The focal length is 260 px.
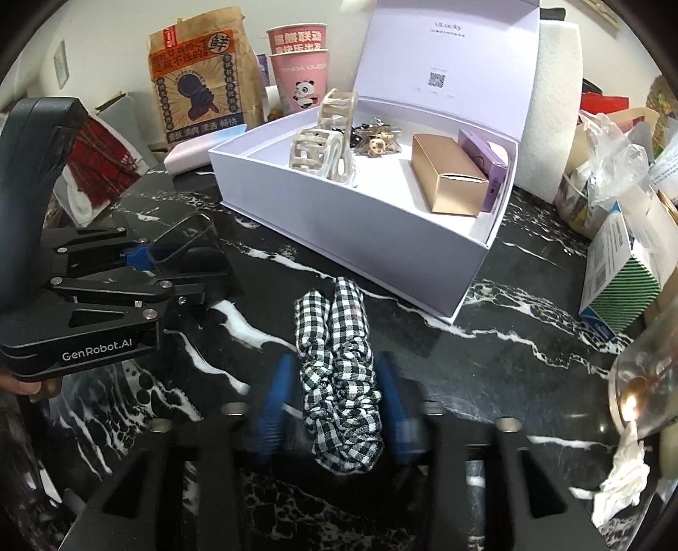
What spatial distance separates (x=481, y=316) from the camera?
144mm

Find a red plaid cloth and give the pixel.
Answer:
[102,165]

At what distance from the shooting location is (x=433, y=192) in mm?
189

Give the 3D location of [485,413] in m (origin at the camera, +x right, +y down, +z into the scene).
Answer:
(0.079, 0.064, 0.109)

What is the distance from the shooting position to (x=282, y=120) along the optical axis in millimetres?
228

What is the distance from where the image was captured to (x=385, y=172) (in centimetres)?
24.6

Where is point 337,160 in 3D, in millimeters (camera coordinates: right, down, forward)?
(2, -105, 196)

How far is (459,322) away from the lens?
0.143 metres

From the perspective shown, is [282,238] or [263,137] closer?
[282,238]

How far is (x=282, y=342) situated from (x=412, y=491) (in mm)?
104

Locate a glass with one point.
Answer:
[648, 382]

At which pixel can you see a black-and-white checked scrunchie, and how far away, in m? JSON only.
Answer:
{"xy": [337, 373], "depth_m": 0.102}

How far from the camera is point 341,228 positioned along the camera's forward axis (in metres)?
0.150

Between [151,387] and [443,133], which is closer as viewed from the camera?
[151,387]

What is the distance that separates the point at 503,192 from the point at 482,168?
0.135ft

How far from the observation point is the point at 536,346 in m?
0.128

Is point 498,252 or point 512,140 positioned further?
point 512,140

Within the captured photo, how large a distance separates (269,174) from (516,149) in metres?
0.236

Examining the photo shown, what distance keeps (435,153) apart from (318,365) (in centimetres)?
20.3

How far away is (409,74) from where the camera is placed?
23.2 centimetres
